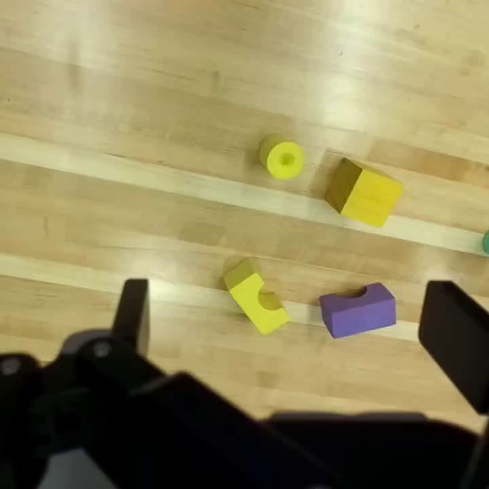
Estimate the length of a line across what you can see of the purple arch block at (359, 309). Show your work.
Real span ≈ 8.3 cm
Edges: (323, 318), (395, 301)
Span in pixels = √((395 − 323)² + (318 − 301)²) = 74 px
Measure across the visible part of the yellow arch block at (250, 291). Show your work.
Real span ≈ 8.5 cm
Edges: (233, 267), (277, 328)
Span in pixels = √((277 − 233)² + (328 − 267)²) = 75 px
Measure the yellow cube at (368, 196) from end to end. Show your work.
Real span ≈ 6.8 cm
Edges: (332, 178), (392, 208)
Span in pixels = √((392 − 332)² + (208 − 178)²) = 67 px
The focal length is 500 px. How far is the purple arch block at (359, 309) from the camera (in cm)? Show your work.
Depth = focal length × real span / span in pixels = 500 × 8.3 / 74 = 56.1 cm
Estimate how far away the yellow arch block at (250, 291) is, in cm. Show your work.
Depth = focal length × real span / span in pixels = 500 × 8.5 / 75 = 56.7 cm
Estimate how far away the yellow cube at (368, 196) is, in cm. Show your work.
Depth = focal length × real span / span in pixels = 500 × 6.8 / 67 = 50.7 cm
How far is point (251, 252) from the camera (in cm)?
56.8
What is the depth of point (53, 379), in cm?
11.0
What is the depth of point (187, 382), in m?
0.10
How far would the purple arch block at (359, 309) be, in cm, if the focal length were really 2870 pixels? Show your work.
Depth = focal length × real span / span in pixels = 2870 × 8.3 / 74 = 321.9 cm
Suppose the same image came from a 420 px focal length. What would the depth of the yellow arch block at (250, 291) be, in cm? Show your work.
Depth = focal length × real span / span in pixels = 420 × 8.5 / 75 = 47.6 cm
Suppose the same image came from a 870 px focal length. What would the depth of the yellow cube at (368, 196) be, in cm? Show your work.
Depth = focal length × real span / span in pixels = 870 × 6.8 / 67 = 88.3 cm
